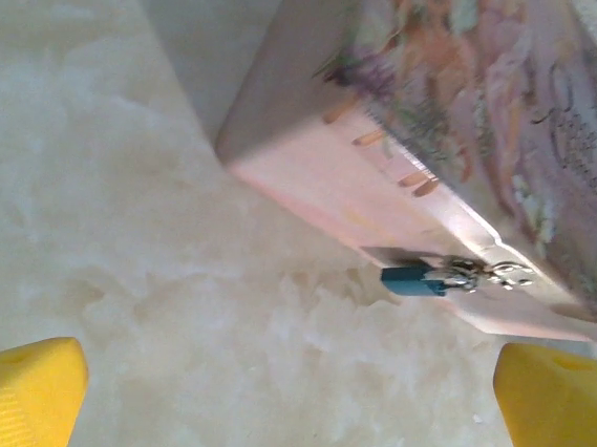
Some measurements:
Operator: Figure out the three-component gripper-frame offset to the pink flower-printed tin at (430, 105). Use mm. Format: JSON Positive means left and down and forward.
Robot: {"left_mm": -48, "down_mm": -43, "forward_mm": 73}
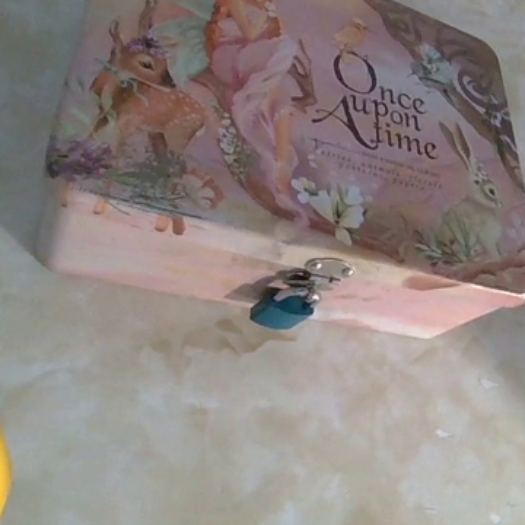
Operator: Figure out the three-component gripper-frame offset to the pink flower-printed tin at (266, 117). Use mm. Format: JSON Use signs: + is left and down and forward.
Robot: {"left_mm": 12, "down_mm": -9, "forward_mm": 189}
